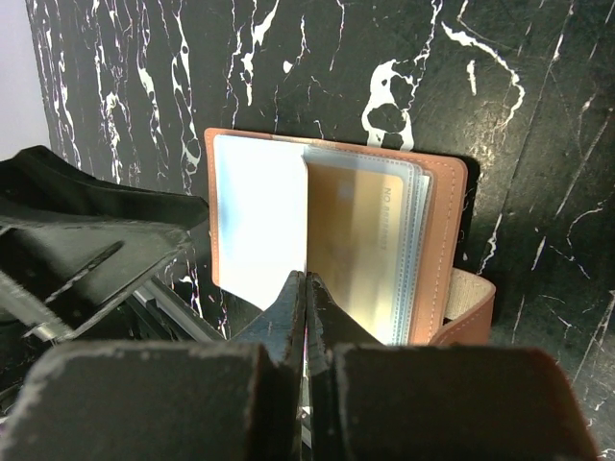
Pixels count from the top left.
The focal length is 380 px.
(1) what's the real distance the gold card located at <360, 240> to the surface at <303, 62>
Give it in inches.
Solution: 3.4 in
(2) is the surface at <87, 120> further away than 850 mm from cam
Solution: no
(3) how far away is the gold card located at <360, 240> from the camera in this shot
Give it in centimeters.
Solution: 16.6 cm
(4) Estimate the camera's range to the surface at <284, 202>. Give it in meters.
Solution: 0.190 m
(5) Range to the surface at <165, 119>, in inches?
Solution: 10.9 in
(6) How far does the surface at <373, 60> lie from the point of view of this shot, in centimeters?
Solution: 14.8 cm
